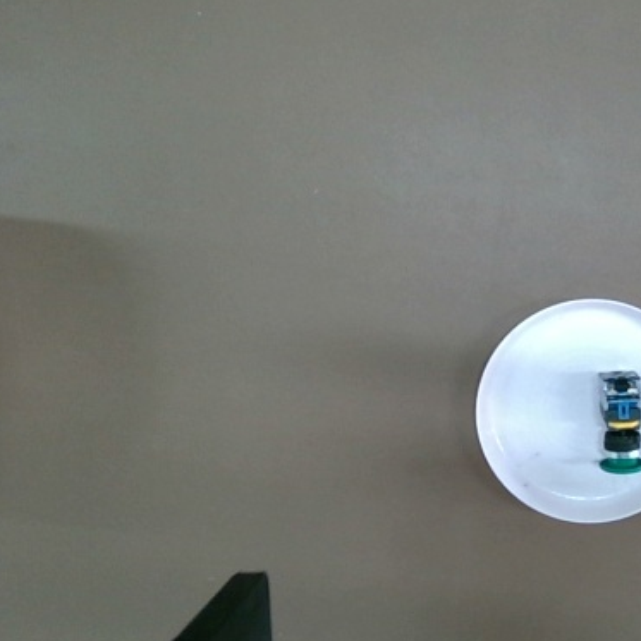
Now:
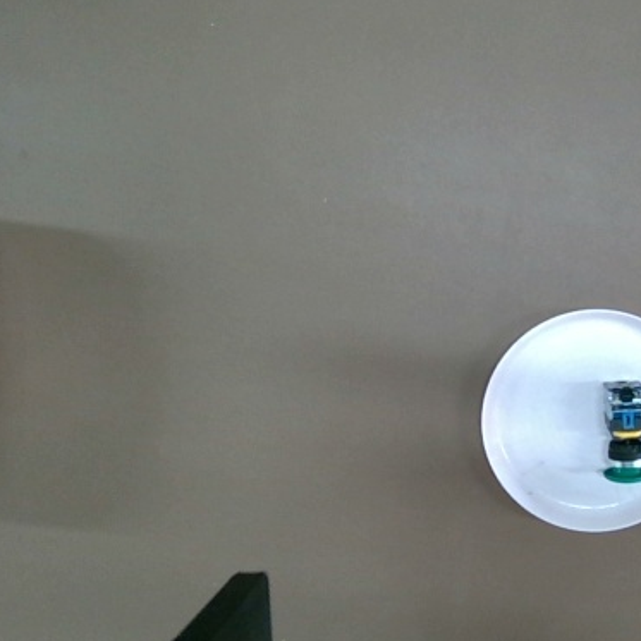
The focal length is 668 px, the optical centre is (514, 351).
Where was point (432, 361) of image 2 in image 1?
[426, 353]
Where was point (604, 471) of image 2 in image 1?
[599, 462]
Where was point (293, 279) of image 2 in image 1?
[284, 271]
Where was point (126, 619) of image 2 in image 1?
[123, 614]
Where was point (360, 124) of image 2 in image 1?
[350, 114]
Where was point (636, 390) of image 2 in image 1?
[631, 381]
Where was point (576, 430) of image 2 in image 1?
[571, 421]
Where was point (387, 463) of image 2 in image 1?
[382, 455]
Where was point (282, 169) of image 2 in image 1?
[272, 160]
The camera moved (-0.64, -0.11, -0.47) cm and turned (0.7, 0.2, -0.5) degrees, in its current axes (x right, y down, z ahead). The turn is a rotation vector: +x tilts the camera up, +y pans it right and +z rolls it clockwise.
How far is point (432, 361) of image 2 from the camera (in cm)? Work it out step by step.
Same point in image 1: (426, 353)
Lens distortion: small
Corrected for the turn = (426, 353) rotated by (-0.7, -0.2, 0.5) degrees = (424, 360)
Shift in x = 424 - 432 = -8 px, too small to triangulate
Depth: about 55.6 cm
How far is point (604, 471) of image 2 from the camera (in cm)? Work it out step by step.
Same point in image 1: (599, 462)
Lens distortion: small
Corrected for the turn = (599, 462) rotated by (-0.7, -0.2, 0.5) degrees = (596, 471)
Shift in x = 596 - 604 = -8 px, too small to triangulate
Depth: about 55.6 cm
